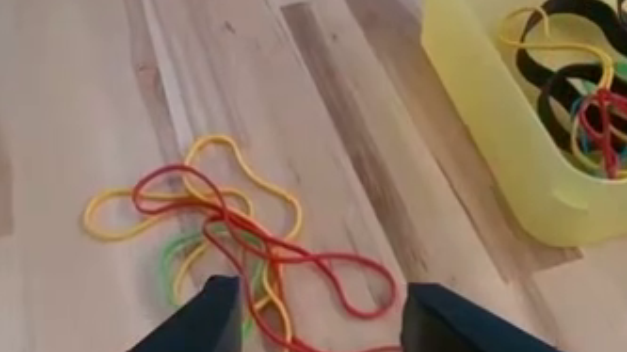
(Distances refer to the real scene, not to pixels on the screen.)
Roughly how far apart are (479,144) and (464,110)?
0.022 meters

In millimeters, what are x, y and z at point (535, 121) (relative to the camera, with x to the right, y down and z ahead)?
(93, -23, 266)

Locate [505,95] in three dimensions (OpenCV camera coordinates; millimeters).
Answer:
(88, -37, 289)

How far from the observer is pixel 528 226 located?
303mm

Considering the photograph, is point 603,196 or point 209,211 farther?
point 209,211

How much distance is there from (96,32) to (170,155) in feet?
0.399

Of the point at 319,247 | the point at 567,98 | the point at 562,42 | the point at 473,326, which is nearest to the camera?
the point at 473,326

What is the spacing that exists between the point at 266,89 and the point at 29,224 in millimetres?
154

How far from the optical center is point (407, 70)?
0.378 metres

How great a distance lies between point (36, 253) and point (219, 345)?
0.251 metres

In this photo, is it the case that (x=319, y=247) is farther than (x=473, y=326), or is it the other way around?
(x=319, y=247)

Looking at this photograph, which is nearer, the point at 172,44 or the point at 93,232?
the point at 93,232

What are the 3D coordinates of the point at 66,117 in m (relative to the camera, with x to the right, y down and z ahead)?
(-0.145, -0.034, 0.350)

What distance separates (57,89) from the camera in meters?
0.364

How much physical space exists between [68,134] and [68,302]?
0.352ft

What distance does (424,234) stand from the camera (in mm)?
307

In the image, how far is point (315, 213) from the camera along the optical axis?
0.313m

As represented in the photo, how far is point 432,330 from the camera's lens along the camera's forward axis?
8.8 cm

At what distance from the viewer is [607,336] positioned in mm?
276

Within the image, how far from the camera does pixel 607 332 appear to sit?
27.7 centimetres

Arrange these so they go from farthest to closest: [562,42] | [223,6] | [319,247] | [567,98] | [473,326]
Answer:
1. [223,6]
2. [562,42]
3. [567,98]
4. [319,247]
5. [473,326]

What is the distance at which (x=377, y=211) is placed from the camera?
314 millimetres

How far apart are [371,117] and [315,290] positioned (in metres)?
0.114
